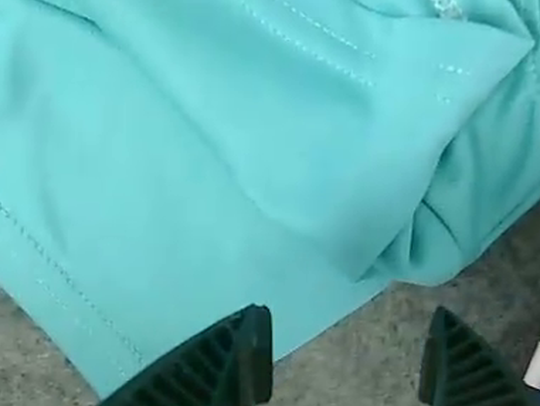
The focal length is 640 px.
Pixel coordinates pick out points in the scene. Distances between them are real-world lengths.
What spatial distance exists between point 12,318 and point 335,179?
0.338ft

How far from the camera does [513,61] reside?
152 mm

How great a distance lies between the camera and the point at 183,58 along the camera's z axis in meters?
0.164

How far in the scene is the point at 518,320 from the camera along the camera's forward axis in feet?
0.638

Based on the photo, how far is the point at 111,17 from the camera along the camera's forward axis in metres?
0.162

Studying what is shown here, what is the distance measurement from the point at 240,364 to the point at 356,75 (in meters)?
0.081

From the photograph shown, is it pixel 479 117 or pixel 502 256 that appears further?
pixel 502 256

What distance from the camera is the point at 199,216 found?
183 millimetres

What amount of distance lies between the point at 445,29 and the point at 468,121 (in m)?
0.023

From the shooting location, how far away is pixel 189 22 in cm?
16.2

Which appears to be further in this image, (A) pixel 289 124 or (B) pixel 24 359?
(B) pixel 24 359

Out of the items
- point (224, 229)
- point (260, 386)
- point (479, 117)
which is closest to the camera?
point (260, 386)

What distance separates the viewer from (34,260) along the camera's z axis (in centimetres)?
18.5

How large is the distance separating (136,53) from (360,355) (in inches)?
4.30

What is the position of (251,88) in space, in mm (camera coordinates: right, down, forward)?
(-5, -29, 165)

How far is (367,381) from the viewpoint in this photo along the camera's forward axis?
0.199 meters

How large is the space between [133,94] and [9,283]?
0.065m

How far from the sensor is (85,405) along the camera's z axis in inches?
7.80

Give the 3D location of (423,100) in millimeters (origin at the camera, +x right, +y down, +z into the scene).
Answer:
(37, -25, 153)

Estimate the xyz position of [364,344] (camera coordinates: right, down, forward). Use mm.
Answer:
(29, 44, 195)

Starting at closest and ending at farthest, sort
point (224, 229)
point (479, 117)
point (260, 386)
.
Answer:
point (260, 386)
point (479, 117)
point (224, 229)

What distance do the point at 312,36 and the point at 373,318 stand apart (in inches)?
3.37

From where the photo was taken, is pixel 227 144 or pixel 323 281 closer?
pixel 227 144
